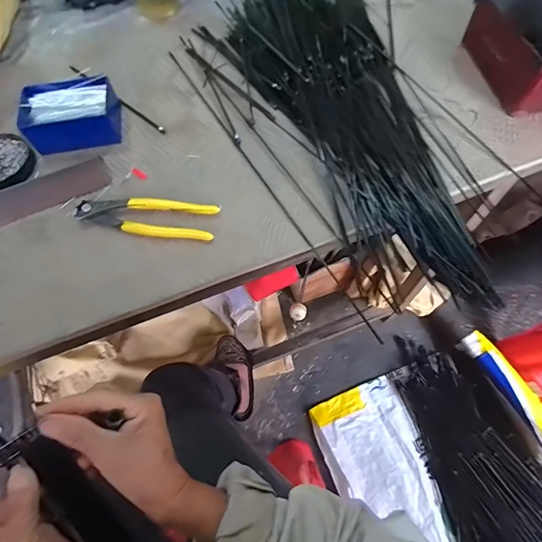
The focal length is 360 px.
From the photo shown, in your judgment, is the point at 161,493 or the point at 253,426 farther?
the point at 253,426

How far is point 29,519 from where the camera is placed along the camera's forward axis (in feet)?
0.834

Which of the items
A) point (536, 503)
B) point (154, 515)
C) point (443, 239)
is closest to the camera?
point (154, 515)

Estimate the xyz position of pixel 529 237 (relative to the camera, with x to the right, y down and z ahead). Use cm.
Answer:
(53.5, -6.8, 73.5)

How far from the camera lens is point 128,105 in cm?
50.6

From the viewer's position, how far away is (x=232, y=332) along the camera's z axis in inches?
42.01

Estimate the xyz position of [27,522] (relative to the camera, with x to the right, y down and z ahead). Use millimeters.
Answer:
(-174, 180, 252)

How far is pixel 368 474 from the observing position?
3.229 ft

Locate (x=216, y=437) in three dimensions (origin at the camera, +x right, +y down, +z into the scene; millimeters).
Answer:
(-72, 224, 474)

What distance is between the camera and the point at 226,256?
15.81 inches

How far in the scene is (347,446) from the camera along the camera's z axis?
102.1 centimetres

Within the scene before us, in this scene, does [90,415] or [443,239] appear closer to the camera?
[90,415]

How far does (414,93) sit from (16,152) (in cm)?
53.8

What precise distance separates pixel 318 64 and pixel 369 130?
127mm

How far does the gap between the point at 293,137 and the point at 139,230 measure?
226 mm

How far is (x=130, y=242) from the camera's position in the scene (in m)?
0.414

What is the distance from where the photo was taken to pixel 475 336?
0.998m

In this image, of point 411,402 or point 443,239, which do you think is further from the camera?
point 411,402

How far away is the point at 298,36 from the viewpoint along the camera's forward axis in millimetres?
513

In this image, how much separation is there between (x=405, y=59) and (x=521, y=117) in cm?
18.0

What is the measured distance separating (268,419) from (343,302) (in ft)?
1.428

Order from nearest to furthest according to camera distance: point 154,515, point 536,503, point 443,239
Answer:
point 154,515 < point 443,239 < point 536,503

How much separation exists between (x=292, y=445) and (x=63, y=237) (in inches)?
33.72
